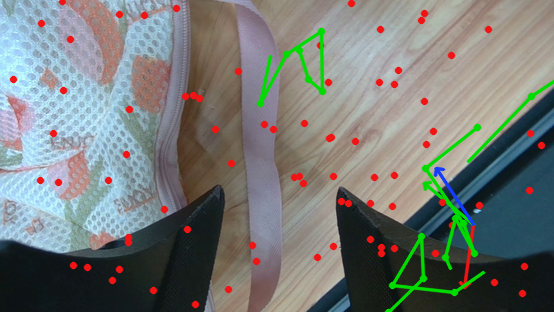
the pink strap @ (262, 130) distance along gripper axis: 3.3 cm
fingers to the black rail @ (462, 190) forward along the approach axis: 1.5 cm
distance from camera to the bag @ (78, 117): 11.3 cm
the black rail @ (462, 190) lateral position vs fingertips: right 11.3 cm
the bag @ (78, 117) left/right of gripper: left
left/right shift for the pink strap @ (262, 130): left 1.0 cm
